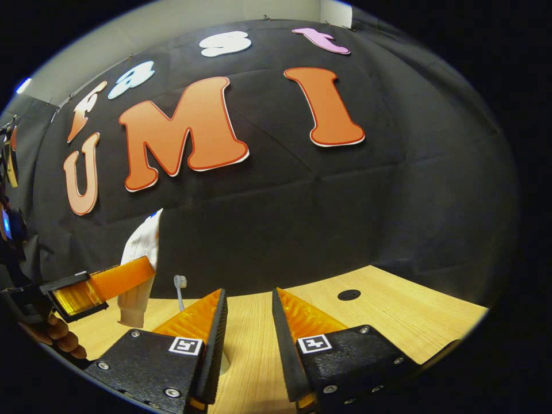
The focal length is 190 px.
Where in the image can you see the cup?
[222,362]

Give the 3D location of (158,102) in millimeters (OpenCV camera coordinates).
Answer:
(-315, -352, 364)

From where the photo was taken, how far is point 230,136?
15.34 inches

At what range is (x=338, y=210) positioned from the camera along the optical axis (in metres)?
0.43

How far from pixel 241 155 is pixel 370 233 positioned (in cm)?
39.5

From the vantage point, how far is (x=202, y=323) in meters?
0.08

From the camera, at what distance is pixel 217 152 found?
39.3 centimetres

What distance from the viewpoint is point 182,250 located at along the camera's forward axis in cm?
42.2

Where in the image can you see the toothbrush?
[179,284]

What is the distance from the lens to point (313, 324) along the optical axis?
8.7 cm

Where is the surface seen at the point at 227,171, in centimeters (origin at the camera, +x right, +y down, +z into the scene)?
(-10.9, -9.3, 40.3)

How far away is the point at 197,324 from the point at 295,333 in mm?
58

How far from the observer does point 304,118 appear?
0.40m

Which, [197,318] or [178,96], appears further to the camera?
[178,96]

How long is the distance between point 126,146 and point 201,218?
0.34 meters

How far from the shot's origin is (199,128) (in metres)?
0.38

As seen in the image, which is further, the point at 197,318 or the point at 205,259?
the point at 205,259

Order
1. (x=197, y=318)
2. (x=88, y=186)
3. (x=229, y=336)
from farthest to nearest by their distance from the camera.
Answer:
(x=88, y=186)
(x=229, y=336)
(x=197, y=318)

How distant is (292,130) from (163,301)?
657 millimetres
